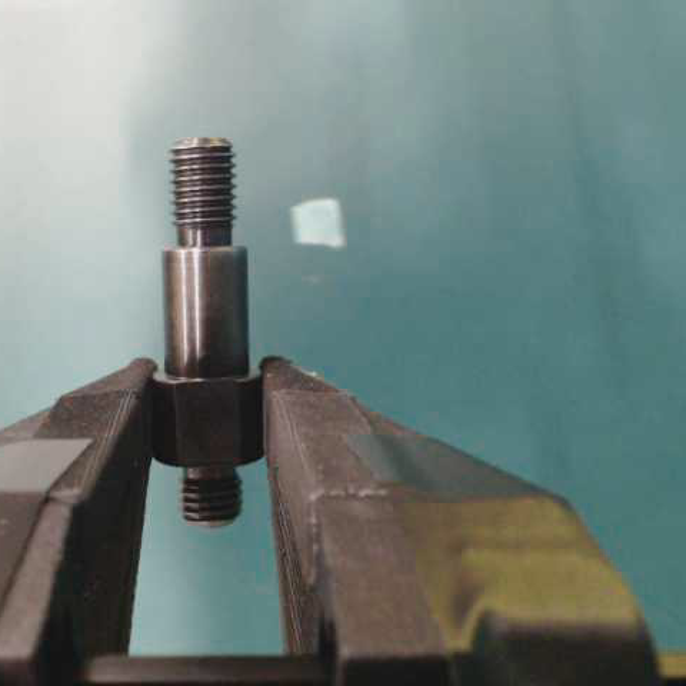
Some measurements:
Between the scrap at [319, 220] and the shaft at [205, 307], the one more in the foreground is the shaft.
The estimated distance from the shaft at [205, 307] to the scrap at [319, 220] is 0.10 m.
